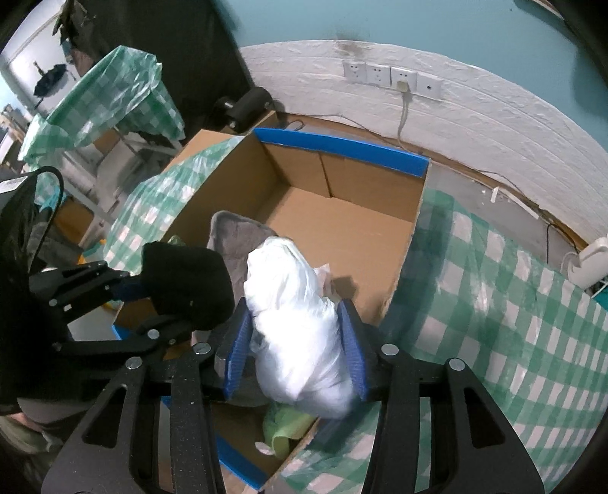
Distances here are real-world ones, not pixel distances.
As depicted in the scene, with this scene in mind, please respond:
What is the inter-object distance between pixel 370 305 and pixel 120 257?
48.8 centimetres

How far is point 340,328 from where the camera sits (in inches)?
4.08

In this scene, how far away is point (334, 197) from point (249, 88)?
37.40 inches

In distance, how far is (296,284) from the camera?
107 mm

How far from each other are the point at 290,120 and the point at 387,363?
3.767ft

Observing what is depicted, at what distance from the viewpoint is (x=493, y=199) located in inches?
23.38

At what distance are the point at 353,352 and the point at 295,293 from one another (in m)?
0.04

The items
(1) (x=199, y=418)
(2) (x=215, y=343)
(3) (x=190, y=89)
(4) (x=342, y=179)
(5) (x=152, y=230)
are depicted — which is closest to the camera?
(1) (x=199, y=418)

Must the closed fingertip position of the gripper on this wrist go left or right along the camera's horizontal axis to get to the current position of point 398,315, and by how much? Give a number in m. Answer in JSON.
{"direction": "right", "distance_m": 0.108}

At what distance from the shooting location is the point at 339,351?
9.6 cm

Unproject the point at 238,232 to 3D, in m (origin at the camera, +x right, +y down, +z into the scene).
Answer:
(-0.058, -0.014, 0.240)

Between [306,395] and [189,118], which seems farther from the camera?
[189,118]

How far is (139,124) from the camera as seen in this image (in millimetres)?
608

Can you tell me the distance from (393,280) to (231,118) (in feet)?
3.02

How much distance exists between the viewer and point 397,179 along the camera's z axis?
221 mm

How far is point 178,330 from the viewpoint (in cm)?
12.1

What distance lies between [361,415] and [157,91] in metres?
0.76

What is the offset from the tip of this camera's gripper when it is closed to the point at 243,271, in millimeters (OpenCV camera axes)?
(-53, -11, 107)

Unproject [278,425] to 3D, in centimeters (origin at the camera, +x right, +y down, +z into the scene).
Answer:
(-1.3, 15.0, 15.5)

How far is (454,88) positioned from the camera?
44.4 cm

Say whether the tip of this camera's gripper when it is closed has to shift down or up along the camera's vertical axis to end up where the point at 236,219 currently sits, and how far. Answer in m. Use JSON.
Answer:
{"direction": "up", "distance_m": 0.065}

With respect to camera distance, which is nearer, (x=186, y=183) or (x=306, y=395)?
(x=306, y=395)

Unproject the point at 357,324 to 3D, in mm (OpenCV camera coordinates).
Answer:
(27, 33, 93)

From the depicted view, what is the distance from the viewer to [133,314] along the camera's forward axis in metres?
0.21

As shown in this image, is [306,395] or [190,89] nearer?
[306,395]

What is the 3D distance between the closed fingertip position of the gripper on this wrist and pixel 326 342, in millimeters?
38

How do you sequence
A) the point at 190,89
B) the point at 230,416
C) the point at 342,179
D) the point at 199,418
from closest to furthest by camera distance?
the point at 199,418
the point at 230,416
the point at 342,179
the point at 190,89
